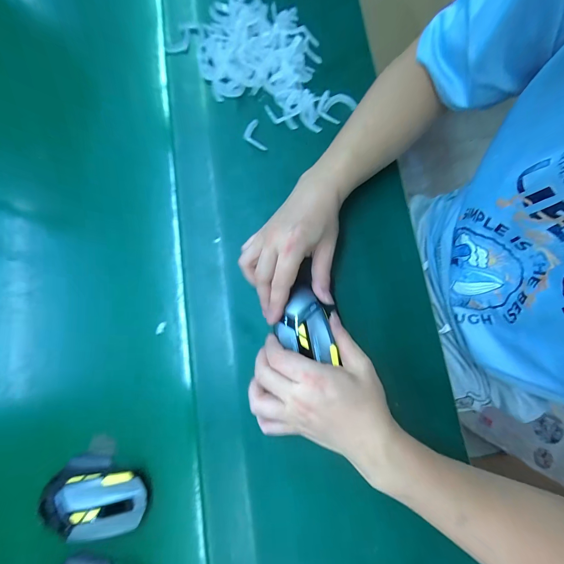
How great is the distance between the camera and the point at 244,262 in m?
0.329

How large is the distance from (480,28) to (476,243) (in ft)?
0.647

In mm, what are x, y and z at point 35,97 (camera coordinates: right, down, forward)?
(-489, -367, 574)

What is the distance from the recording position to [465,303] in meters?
0.368

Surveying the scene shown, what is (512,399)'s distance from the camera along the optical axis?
0.410 m

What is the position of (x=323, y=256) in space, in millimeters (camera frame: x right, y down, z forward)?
(46, -29, 323)

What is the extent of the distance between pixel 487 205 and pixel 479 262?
0.064 meters

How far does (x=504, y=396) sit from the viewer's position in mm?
414

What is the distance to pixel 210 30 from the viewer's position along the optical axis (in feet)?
1.453

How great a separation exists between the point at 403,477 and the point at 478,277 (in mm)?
233

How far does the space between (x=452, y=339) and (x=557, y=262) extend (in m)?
0.188

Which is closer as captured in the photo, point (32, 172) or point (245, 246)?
point (245, 246)

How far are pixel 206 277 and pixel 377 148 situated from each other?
26.4 centimetres

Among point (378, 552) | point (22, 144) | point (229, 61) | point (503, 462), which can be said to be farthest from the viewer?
point (503, 462)

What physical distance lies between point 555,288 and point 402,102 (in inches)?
10.04

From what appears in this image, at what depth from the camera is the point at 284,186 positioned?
15.24 inches

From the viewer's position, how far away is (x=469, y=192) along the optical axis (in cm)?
34.3

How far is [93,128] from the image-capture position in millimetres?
645

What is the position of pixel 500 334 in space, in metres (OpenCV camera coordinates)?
(0.266, 0.064, 0.352)

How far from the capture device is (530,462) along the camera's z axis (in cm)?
93.7

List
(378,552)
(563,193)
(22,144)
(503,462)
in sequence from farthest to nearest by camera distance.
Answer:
(503,462) → (22,144) → (378,552) → (563,193)

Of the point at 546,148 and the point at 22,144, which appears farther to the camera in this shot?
the point at 22,144

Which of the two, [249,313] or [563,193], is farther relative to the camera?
[249,313]
